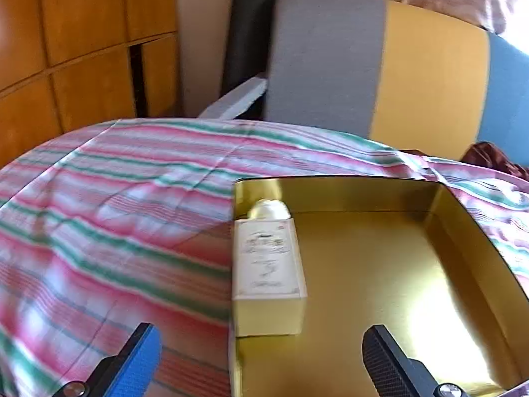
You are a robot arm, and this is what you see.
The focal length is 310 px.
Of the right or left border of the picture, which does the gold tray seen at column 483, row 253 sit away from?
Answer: left
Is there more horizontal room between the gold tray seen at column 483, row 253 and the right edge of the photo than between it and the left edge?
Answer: no
